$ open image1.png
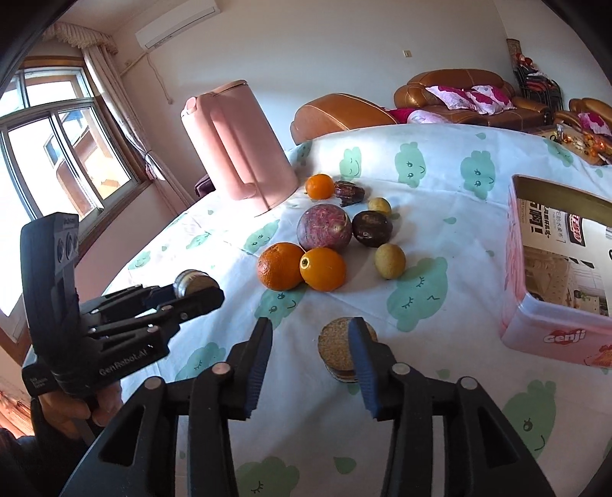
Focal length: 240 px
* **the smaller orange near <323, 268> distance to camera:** 179 mm.
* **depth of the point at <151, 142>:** 1731 mm.
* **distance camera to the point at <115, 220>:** 1159 mm.
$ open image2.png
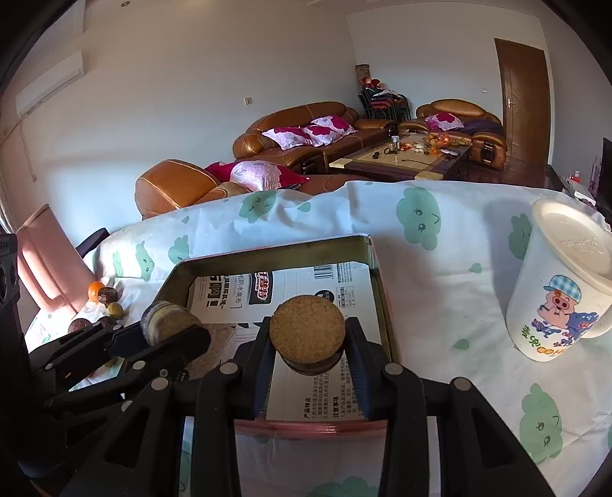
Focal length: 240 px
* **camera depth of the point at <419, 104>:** 3014 mm.
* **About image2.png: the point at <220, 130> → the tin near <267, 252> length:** 2650 mm.
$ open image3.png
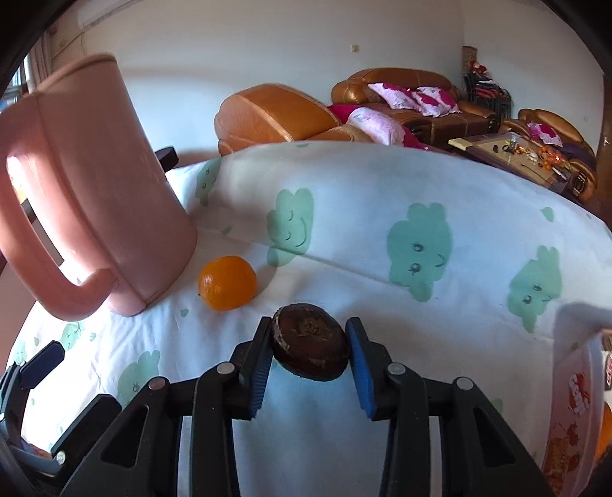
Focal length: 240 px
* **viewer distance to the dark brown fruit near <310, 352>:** 94 mm.
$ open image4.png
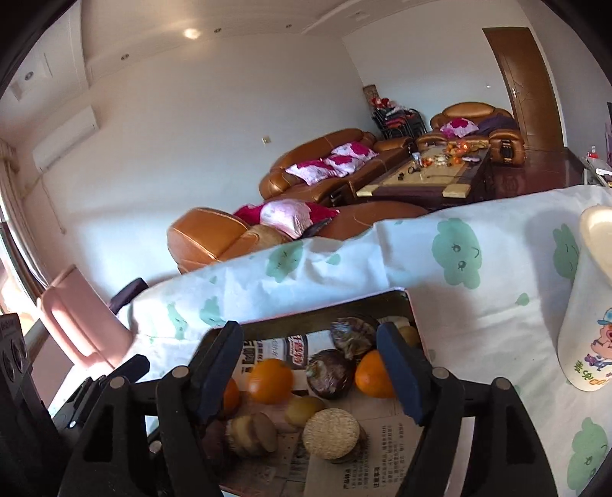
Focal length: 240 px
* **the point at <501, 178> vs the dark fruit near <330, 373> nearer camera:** The dark fruit near <330, 373>.
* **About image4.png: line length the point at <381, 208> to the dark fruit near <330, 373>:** 1332 mm.
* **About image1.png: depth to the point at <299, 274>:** 205 mm.
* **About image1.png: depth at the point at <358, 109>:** 1017 mm.
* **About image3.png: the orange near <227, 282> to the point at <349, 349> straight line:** 89 mm.
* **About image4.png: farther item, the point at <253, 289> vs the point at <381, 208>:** The point at <381, 208>.
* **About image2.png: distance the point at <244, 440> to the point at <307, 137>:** 2552 mm.
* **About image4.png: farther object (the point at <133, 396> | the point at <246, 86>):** The point at <246, 86>.
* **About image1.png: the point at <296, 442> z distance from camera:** 114 mm.
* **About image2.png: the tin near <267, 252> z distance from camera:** 215 mm.
